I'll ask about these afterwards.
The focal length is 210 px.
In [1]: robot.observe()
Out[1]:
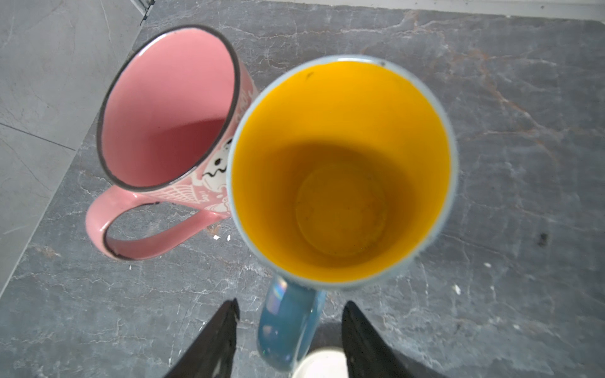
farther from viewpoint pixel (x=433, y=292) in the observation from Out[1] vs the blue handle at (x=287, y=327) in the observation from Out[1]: pixel (x=433, y=292) in the observation from Out[1]
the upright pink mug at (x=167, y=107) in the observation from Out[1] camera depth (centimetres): 14.2
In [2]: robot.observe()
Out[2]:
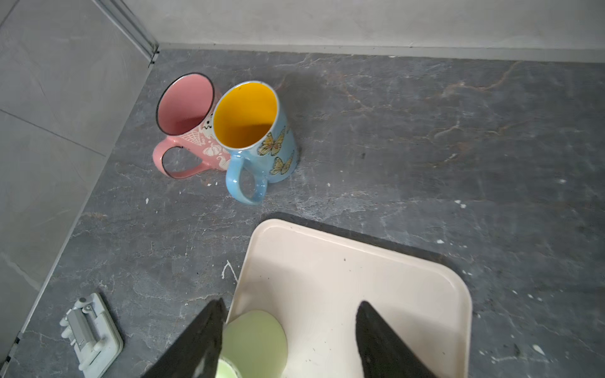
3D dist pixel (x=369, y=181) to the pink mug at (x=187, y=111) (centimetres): 28.0
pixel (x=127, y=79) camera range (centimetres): 53.3
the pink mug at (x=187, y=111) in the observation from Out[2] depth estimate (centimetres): 31.0
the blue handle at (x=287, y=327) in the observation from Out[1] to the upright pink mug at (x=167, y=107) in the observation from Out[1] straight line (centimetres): 14.2
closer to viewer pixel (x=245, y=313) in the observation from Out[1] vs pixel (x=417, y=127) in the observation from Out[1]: pixel (x=417, y=127) in the observation from Out[1]
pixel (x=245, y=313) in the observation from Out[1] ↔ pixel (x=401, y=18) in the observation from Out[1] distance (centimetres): 30.6
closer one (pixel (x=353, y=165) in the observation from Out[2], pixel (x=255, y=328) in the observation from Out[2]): pixel (x=255, y=328) in the observation from Out[2]
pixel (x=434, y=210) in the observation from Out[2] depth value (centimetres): 27.2
